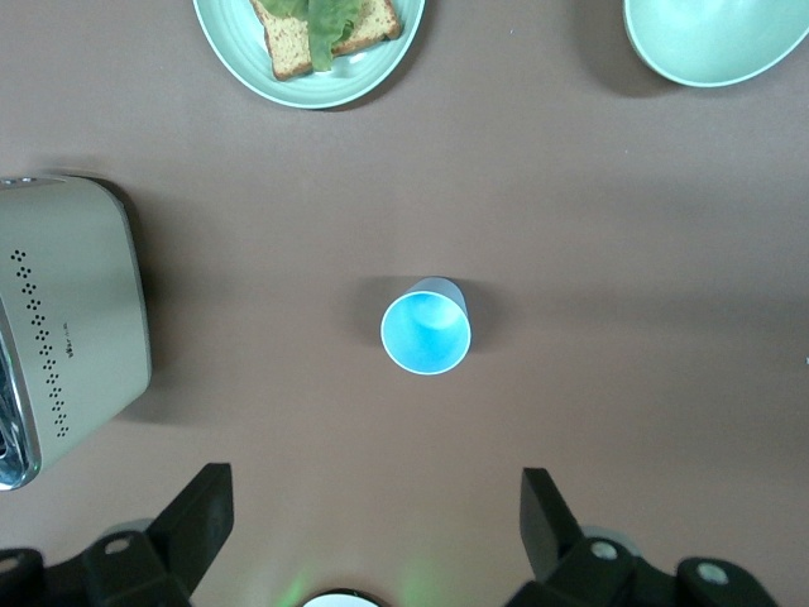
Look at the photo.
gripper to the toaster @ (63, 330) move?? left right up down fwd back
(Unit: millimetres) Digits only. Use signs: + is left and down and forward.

[+287, -21, +256]

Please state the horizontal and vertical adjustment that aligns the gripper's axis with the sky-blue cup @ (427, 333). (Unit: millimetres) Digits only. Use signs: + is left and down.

[-29, -8]

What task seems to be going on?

The gripper seems to be getting ready to pick up the cup.

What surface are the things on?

They are on a plain grey-brown surface.

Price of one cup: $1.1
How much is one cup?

$1.1

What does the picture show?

A robot gripper's view from above of a light blue cup, a pale toaster, a pale green bowl, and a plate with bread and green leaves.

